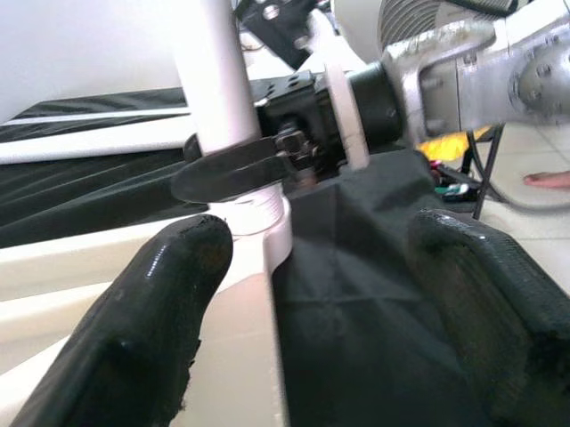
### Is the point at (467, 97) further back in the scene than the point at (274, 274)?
Nope

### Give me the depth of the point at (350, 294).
~25.6 cm

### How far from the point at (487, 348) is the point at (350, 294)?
~19.1 cm

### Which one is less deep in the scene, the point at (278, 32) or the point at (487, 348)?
The point at (487, 348)

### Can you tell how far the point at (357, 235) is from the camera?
~29.9 cm

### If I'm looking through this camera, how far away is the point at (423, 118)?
~18.7 cm

